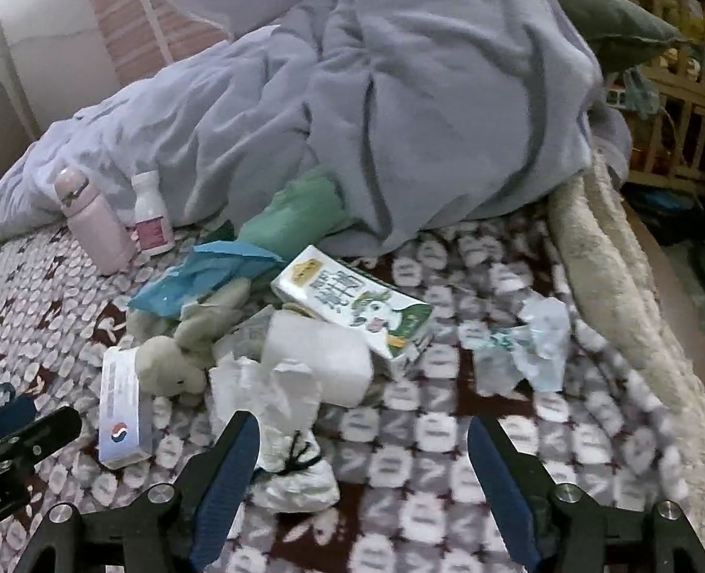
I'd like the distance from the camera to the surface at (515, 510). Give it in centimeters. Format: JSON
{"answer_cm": 6.6}
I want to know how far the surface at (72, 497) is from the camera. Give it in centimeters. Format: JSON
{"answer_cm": 20.8}
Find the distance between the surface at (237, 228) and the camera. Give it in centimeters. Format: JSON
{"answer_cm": 38.5}
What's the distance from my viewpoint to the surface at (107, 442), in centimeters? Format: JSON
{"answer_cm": 22.9}
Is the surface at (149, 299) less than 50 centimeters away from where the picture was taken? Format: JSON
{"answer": true}
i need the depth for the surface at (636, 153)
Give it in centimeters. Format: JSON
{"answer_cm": 73.8}
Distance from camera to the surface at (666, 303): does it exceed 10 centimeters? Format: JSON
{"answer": true}
